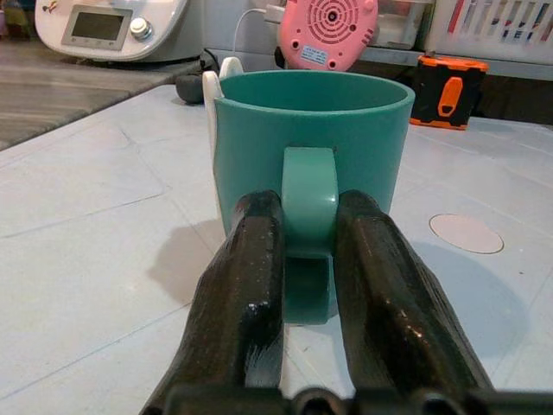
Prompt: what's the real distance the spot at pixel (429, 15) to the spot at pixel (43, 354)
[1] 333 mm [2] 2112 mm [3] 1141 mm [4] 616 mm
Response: 4

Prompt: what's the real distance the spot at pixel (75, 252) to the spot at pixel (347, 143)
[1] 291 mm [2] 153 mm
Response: 2

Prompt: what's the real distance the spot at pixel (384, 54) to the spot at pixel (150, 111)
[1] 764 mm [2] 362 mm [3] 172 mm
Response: 2

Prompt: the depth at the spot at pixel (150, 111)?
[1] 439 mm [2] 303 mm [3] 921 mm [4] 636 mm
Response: 1

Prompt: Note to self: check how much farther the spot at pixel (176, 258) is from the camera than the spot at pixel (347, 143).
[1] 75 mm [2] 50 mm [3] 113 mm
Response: 1

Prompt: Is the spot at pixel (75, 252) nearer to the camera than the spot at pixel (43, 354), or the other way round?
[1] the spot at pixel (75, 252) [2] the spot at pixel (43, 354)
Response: 2

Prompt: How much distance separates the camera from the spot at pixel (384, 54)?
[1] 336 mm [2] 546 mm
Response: 2

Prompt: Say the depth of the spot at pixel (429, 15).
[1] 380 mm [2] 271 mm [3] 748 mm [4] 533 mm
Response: 4

